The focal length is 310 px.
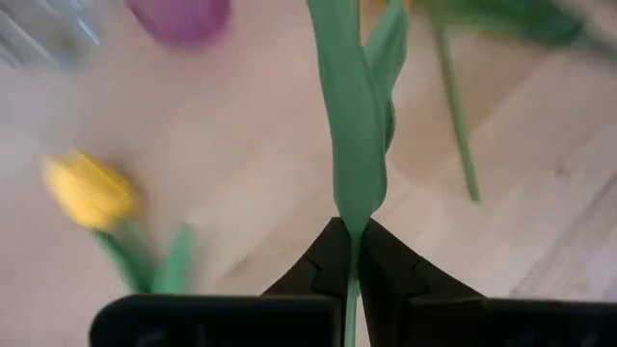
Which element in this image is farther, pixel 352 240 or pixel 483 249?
pixel 483 249

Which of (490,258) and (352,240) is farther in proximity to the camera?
(490,258)

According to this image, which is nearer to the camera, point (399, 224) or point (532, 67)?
point (399, 224)

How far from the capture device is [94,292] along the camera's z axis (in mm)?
190

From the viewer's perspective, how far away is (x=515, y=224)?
218 mm

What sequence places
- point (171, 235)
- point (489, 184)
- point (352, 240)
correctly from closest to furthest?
point (352, 240) → point (171, 235) → point (489, 184)

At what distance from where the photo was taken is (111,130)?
204 mm

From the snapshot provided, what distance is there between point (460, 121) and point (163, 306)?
233mm

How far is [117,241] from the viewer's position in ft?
0.638

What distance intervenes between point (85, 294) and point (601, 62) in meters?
0.402

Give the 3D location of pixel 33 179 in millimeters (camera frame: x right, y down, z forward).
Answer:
(-177, 2, 196)

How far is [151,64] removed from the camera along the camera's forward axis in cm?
21.3

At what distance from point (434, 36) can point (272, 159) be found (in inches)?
6.00

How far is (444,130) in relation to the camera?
22.3cm

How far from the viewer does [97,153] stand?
20.1cm

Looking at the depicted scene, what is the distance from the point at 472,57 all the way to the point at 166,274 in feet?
0.863

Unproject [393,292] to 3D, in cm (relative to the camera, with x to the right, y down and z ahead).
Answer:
(1.6, 2.3, 6.0)

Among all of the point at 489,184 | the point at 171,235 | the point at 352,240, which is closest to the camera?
the point at 352,240

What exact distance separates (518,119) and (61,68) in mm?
323

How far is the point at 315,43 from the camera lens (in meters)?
0.223

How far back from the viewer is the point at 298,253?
0.204m

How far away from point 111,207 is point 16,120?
102 millimetres

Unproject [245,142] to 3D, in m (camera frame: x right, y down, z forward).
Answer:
(-0.044, -0.023, 0.211)
